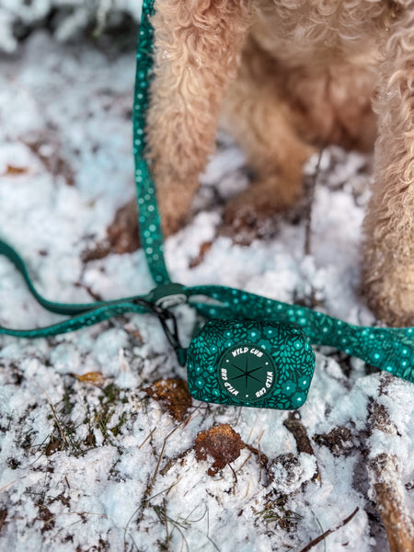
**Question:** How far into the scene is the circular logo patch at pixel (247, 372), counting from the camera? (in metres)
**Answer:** Seen from the camera, the circular logo patch at pixel (247, 372) lies at a depth of 0.418m.

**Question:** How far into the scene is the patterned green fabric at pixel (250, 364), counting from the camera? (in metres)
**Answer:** Seen from the camera, the patterned green fabric at pixel (250, 364) lies at a depth of 0.418m.

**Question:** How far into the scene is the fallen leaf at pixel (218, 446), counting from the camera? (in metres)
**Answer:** Seen from the camera, the fallen leaf at pixel (218, 446) lies at a depth of 0.424m.

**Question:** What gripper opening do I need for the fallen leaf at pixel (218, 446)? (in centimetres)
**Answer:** Edge to edge, the fallen leaf at pixel (218, 446) spans 3.2cm.

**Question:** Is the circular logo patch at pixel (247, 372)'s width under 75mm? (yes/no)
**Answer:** Yes.

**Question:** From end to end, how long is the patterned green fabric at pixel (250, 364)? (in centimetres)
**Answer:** Tip to tip, the patterned green fabric at pixel (250, 364) measures about 8.3cm.

